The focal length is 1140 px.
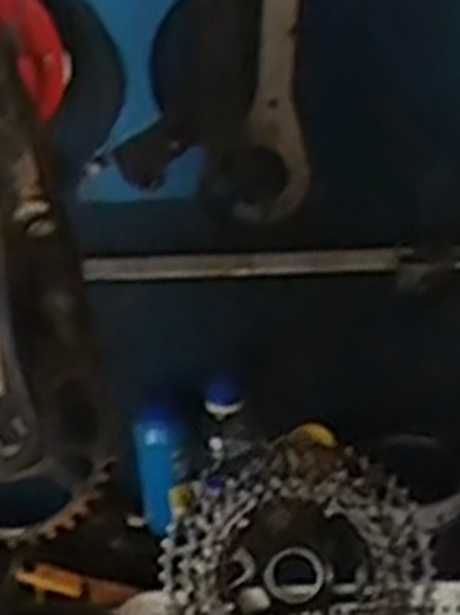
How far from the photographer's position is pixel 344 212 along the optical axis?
1022 millimetres

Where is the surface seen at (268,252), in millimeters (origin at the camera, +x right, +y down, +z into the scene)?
(31, -43, 927)

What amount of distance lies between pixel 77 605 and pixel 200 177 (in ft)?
1.161

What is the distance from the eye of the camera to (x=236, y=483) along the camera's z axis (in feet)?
2.738

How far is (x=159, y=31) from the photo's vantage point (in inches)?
33.98

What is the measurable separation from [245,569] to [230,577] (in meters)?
0.013

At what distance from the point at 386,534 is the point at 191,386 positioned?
8.70 inches

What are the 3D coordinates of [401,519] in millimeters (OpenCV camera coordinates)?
(125, 155, 826)

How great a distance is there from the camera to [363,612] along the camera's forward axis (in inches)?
32.24

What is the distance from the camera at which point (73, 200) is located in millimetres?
900

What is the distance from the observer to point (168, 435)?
37.63 inches

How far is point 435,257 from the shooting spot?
93.7cm

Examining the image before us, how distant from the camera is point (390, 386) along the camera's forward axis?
0.967m

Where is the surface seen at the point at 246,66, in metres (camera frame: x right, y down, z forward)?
(0.012, -0.179, 0.883)

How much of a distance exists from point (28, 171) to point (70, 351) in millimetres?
153

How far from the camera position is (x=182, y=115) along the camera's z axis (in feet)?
2.907

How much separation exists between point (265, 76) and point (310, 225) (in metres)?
0.206
